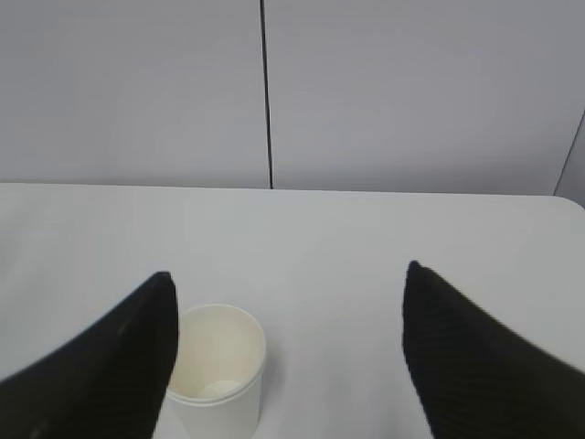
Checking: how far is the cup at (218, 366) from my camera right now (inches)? 14.0
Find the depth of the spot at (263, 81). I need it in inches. 21.1
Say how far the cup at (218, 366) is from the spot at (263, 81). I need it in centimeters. 32.9
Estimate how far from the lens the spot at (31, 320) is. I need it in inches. 16.7
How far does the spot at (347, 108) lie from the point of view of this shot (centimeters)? 55.9
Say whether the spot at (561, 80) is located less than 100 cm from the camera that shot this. yep
